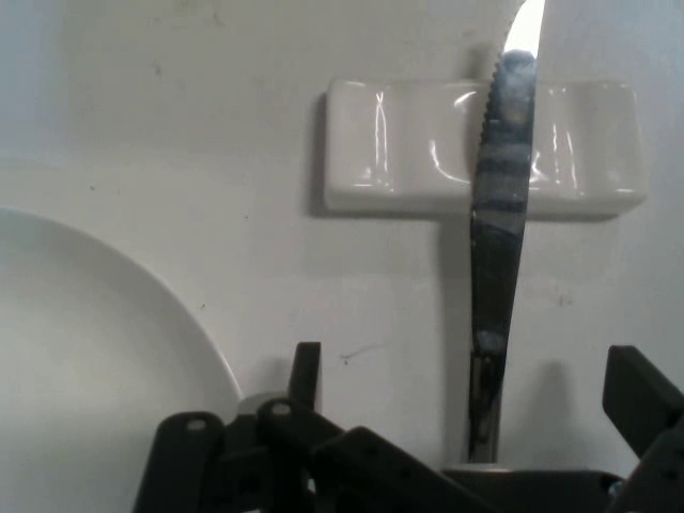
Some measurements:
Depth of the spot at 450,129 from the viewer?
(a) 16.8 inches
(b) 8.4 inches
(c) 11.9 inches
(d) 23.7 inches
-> (b)
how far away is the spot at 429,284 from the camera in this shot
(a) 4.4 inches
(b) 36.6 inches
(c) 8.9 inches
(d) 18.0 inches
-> (c)
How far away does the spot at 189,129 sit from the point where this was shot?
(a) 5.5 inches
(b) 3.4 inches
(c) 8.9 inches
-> (c)
